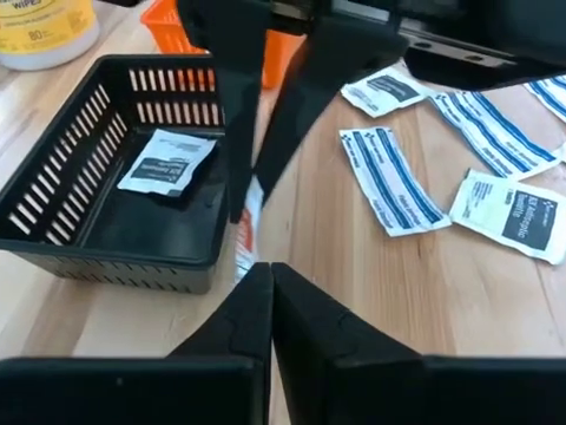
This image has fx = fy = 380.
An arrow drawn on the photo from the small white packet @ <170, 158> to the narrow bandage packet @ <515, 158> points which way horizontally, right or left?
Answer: Right.
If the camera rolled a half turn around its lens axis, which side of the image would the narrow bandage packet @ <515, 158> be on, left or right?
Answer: Left.
